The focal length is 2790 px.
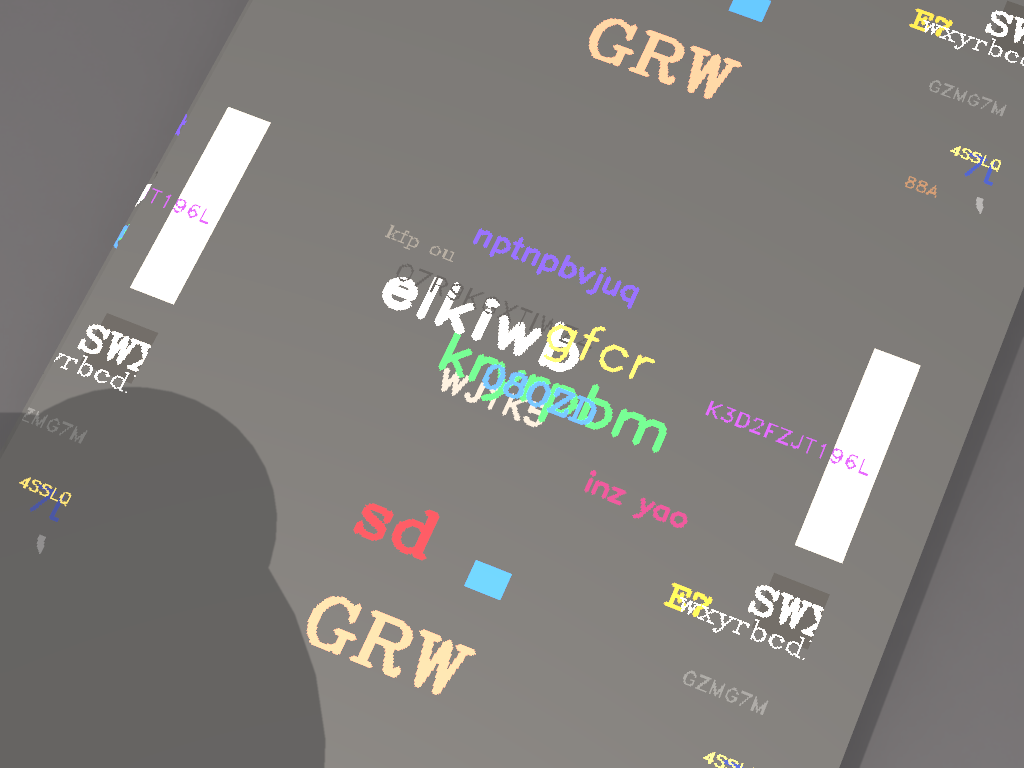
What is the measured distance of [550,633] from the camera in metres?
0.441

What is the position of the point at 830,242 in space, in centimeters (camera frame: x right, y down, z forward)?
(5.4, -2.4, 47.3)

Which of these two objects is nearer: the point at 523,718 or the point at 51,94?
the point at 523,718

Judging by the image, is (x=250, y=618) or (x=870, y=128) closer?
(x=250, y=618)

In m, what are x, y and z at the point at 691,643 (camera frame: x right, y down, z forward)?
(0.028, 0.041, 0.441)

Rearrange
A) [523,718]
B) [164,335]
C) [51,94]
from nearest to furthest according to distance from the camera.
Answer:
[523,718], [164,335], [51,94]

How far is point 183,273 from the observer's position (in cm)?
46.8

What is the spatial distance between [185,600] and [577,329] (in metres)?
0.079

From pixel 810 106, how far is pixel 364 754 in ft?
0.457

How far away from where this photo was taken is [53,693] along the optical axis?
17.14 inches

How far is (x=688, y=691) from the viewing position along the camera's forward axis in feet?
1.434

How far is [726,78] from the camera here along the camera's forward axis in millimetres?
486

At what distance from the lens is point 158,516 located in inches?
17.67

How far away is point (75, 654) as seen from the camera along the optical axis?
0.438 m

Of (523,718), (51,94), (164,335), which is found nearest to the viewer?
(523,718)

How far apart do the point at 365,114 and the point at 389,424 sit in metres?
0.059

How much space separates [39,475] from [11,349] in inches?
1.27

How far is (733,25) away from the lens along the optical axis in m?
0.491

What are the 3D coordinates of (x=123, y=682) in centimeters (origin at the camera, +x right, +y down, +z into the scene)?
(-6.1, 4.7, 43.6)

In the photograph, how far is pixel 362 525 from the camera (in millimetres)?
449

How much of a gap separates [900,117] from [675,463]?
7.7 centimetres

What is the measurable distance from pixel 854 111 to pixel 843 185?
0.015m

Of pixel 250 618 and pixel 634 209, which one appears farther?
pixel 634 209
